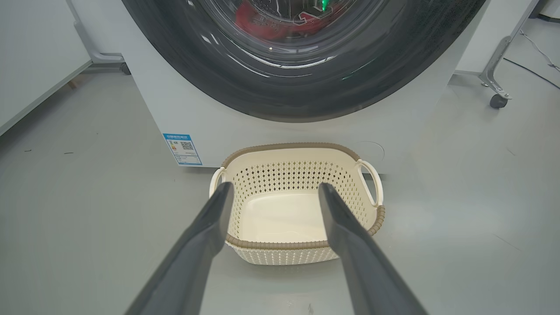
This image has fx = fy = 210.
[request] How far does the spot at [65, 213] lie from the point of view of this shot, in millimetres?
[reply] It's 515 mm away.
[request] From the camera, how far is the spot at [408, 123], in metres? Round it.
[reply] The spot at [408, 123] sits about 0.44 m away.
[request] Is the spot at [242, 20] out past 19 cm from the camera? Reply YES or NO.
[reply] YES
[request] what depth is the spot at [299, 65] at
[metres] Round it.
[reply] About 0.37 m from the camera.
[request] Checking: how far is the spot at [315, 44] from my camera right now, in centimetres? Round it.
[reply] 37 cm from the camera.
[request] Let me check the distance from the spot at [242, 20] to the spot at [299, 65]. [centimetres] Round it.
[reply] They're about 12 cm apart.
